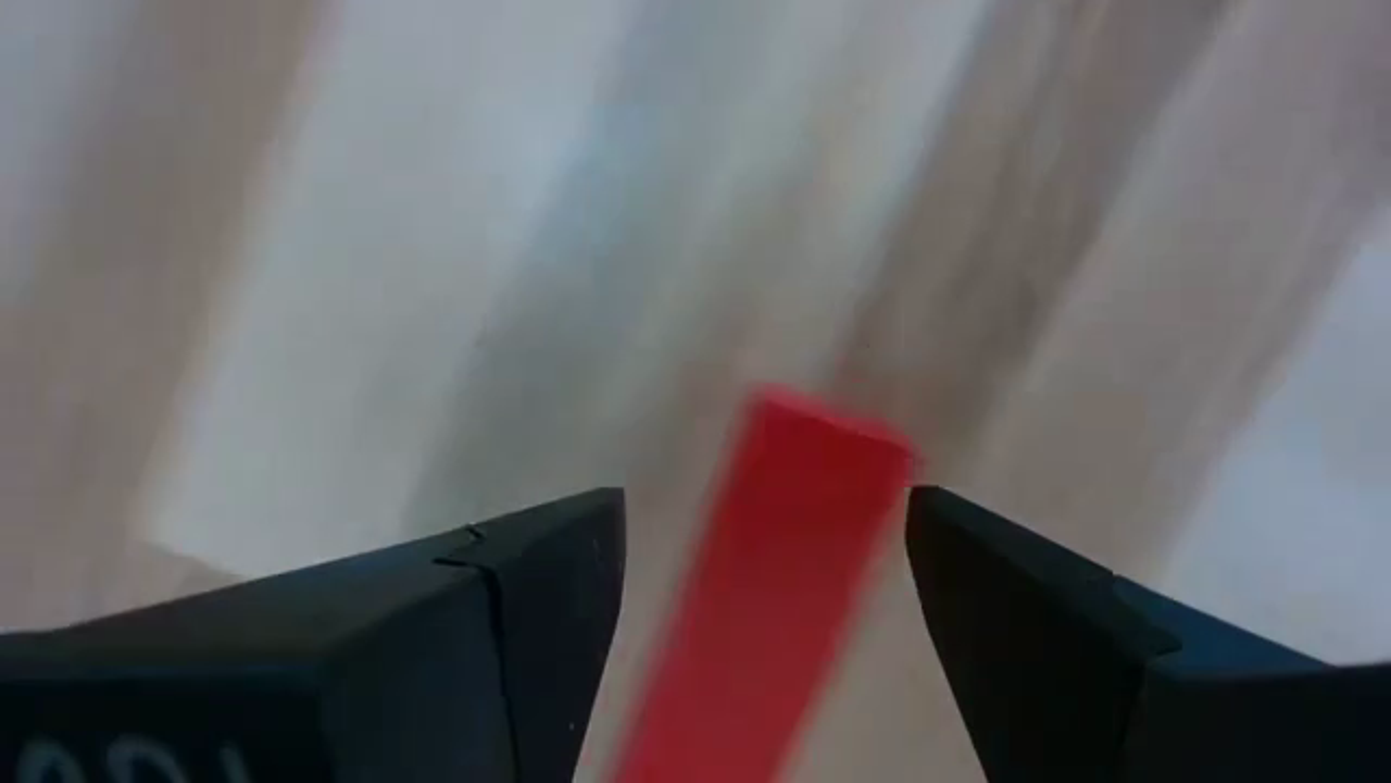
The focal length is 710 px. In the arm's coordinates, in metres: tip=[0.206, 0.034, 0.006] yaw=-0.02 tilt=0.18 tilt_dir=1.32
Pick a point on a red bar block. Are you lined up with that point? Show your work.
Red bar block: at (818, 477)
Going straight down, the gripper lands at: (754, 484)
Offset right in the picture ≈ 0.011 m
Offset up in the picture ≈ 0.001 m
Picture right, in the arm's axes = (cos(yaw), sin(yaw)) = (cos(-0.02), sin(-0.02)) = (1.000, -0.020)
Picture up, in the arm's axes = (-sin(yaw), cos(yaw)) = (0.020, 1.000)
Move = offset right × picture right + offset up × picture up = 0.011 × (1.000, -0.020) + 0.001 × (0.020, 1.000) = (0.011, 0.001) m
Target = tip + move = (0.206, 0.034) + (0.011, 0.001) = (0.217, 0.035) m
Length of the move = √(0.011² + 0.001²) = 0.011 m
Lined up (within 0.02 m)? 0.011 < 0.02, so yes
